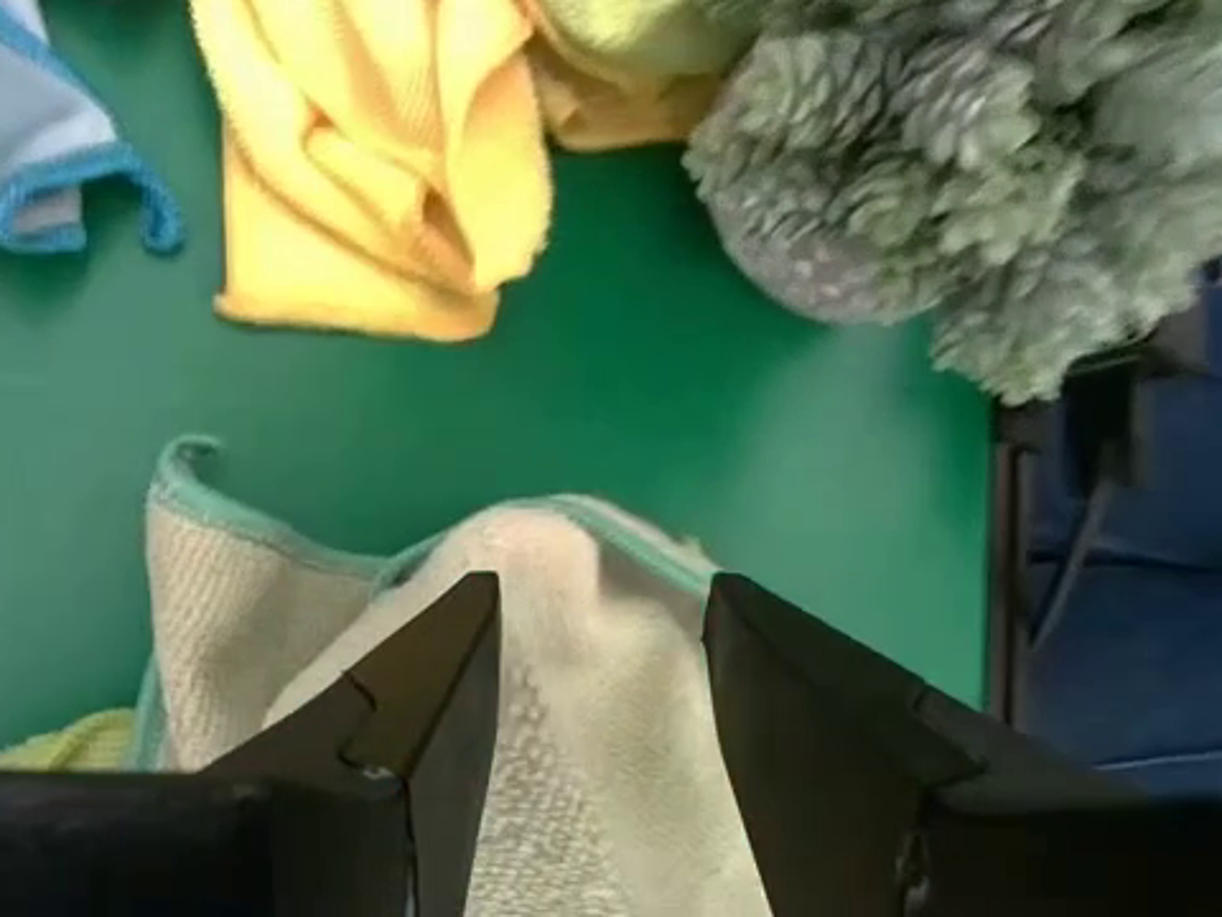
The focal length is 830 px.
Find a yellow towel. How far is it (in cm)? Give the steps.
Position in the image: (385, 154)
Edge pixels: (225, 170), (546, 170)
Apparent size = 546 - 225 = 321 px
True size ≈ 7.5 cm
Distance = focal length × true size / apparent size = 830 × 7.5 / 321 = 19.4 cm
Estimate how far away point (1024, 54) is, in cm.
14.6
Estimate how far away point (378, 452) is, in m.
0.198
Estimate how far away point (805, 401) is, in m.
0.256
